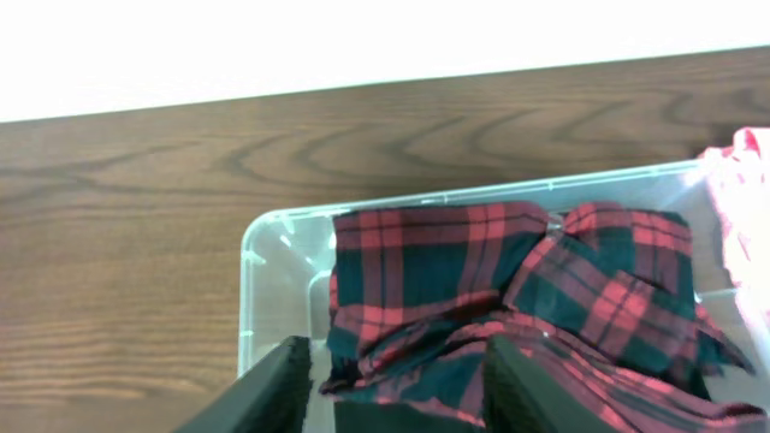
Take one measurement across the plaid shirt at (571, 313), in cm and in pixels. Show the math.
Real size: about 28.7 cm
Edge pixels: (329, 311), (707, 315)
Size in pixels = sqrt((707 - 329)^2 + (315 - 311)^2) = 378 px
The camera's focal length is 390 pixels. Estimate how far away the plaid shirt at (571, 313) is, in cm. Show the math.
Depth = focal length * real size / size in pixels = 390 * 28.7 / 378 = 29.6 cm
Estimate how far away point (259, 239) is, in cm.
29.1
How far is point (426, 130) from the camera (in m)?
0.476
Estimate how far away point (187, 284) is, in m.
0.416
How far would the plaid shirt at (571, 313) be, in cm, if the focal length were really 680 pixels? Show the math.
Depth = focal length * real size / size in pixels = 680 * 28.7 / 378 = 51.6 cm
